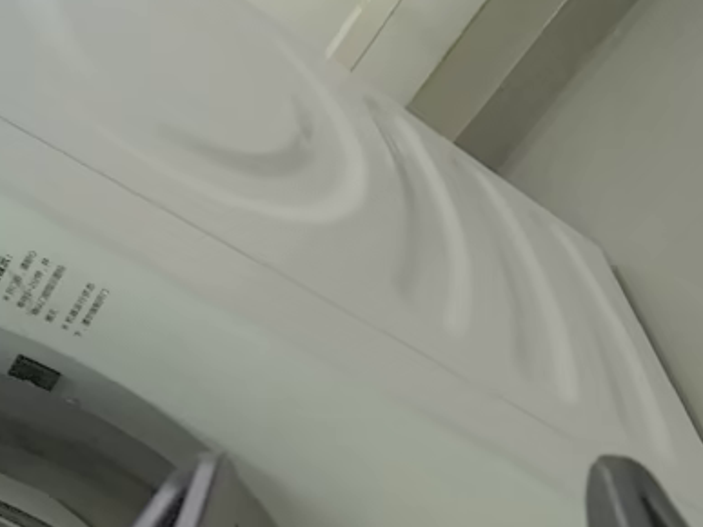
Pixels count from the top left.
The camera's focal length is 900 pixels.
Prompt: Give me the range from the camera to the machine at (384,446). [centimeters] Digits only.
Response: 44.3

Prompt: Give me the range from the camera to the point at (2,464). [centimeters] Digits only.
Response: 37.9

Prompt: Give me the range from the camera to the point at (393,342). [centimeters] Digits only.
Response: 45.4

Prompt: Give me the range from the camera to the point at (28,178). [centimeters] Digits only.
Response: 37.7

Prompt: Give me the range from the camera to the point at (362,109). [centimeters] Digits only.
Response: 70.8

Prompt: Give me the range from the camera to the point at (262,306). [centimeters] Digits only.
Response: 41.1

